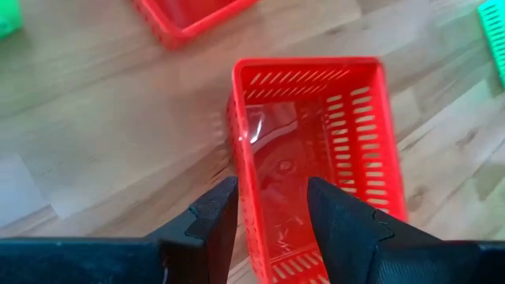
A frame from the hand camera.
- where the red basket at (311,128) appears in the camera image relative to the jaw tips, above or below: Above
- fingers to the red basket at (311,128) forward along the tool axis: 10.9cm
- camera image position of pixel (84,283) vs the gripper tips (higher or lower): Lower
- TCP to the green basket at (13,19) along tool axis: 5.7cm
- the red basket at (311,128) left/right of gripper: Right
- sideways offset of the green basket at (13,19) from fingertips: 14.2cm left
